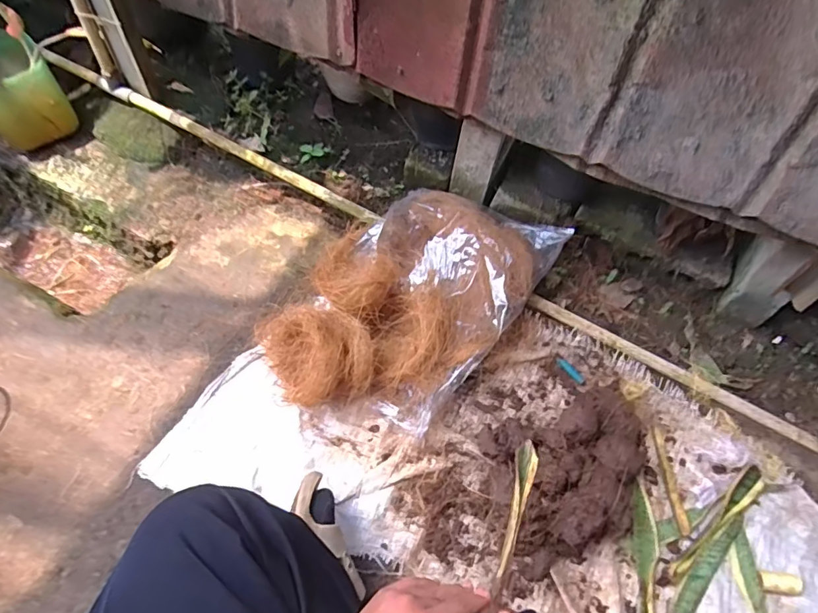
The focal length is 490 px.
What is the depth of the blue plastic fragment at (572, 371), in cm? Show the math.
Edge pixels: (557, 357), (584, 384)
Real size ≈ 6.2 cm
Size in pixels = √((584 - 557)² + (384 - 357)²) = 38 px
Distance = focal length × real size / size in pixels = 490 × 6.2 / 38 = 79.9 cm
